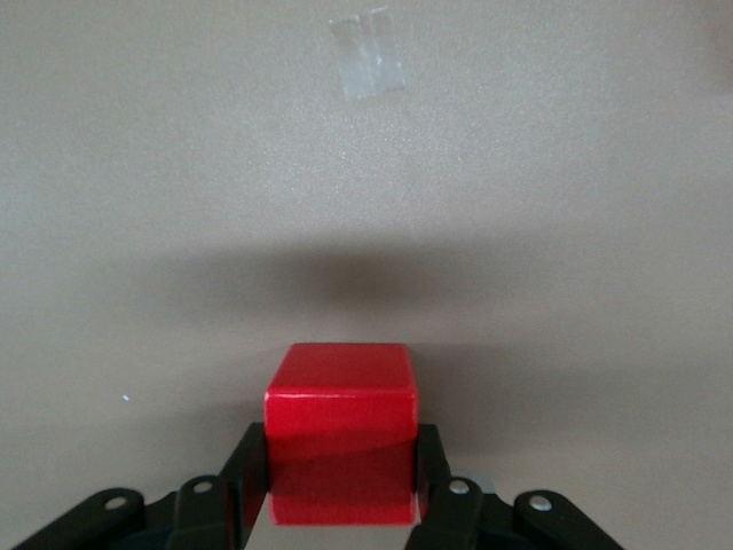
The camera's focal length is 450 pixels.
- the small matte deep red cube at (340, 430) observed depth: 14.1 cm.
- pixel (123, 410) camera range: 18.2 cm.
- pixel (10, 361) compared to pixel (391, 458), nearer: Pixel (391, 458).
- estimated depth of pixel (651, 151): 16.4 cm.
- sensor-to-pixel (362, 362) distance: 15.9 cm.
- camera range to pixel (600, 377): 18.0 cm.
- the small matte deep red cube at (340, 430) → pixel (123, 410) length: 10.2 cm.
